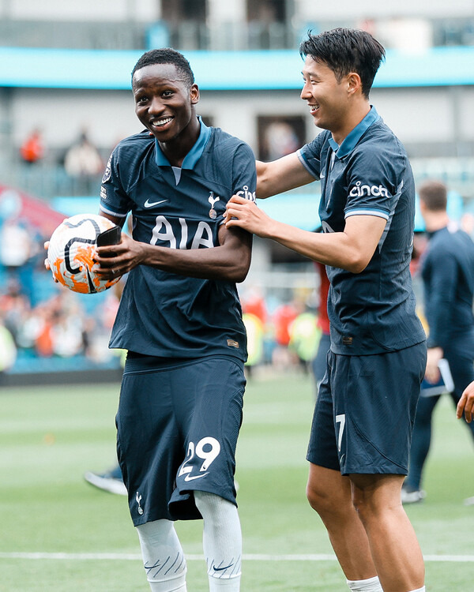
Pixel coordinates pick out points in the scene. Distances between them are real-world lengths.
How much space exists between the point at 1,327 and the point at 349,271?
4021 cm

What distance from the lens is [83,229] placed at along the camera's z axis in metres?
8.23

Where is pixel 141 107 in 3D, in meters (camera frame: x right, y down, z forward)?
(-0.39, -0.78, 8.48)

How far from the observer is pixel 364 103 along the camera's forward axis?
332 inches

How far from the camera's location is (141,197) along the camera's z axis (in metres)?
8.76

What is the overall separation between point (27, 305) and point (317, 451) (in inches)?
1663

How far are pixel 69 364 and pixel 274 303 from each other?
7.47 metres

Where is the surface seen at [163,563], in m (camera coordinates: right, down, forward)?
(-0.31, 1.13, 8.61)

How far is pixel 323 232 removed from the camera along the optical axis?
865 centimetres

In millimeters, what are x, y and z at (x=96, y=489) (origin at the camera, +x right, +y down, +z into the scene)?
(-1240, 1714, 18078)

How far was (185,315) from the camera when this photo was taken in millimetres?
8469

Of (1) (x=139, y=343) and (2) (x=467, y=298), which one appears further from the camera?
(2) (x=467, y=298)

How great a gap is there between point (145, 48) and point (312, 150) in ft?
198

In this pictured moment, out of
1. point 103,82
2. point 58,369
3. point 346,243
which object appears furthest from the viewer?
point 103,82

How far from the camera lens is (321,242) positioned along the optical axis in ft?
25.8

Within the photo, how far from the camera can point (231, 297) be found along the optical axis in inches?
342

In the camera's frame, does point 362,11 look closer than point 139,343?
No

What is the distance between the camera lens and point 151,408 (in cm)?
855

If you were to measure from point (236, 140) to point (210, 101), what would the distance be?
62.1 m

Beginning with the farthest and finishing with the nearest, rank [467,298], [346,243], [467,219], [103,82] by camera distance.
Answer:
[103,82] → [467,219] → [467,298] → [346,243]

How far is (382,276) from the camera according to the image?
8242 millimetres

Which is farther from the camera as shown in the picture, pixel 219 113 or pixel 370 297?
pixel 219 113

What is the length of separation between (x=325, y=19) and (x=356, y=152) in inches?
2675
